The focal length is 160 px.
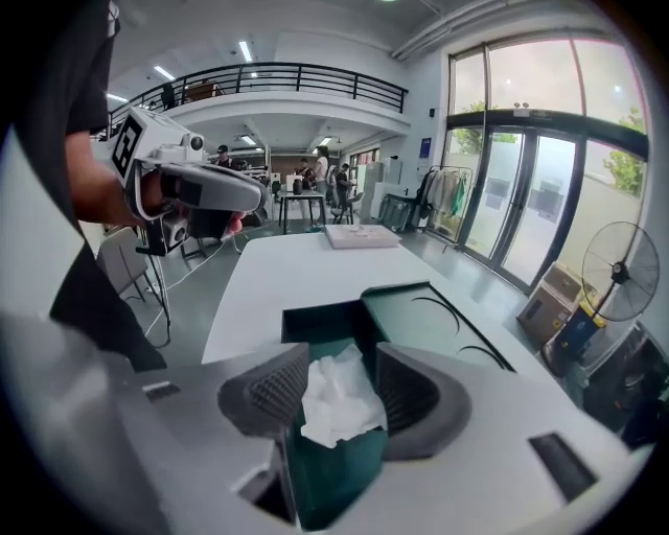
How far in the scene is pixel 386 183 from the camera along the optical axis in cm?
373.9

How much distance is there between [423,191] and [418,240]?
98.6cm

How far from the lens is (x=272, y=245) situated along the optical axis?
52.8cm

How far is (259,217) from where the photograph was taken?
1816 millimetres

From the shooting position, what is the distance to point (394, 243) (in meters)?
0.61

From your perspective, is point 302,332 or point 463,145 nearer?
point 302,332

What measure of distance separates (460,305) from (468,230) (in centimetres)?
312.3

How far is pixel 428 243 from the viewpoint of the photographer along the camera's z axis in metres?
2.90

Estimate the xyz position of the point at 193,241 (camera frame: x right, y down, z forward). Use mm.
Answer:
(-2466, -419, 2106)

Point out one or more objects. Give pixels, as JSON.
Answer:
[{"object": "paper", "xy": [337, 402]}]

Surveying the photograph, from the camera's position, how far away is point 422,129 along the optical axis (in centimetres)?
263.2

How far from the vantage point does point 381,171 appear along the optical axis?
155.51 inches

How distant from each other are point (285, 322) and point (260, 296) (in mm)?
127

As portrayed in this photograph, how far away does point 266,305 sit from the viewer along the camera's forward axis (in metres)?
0.29

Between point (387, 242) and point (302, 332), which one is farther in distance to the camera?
point (387, 242)

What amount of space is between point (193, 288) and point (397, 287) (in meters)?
1.99

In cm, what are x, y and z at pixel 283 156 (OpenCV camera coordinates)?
(-205.2, -404.5, 493.7)

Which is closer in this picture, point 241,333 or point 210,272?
point 241,333
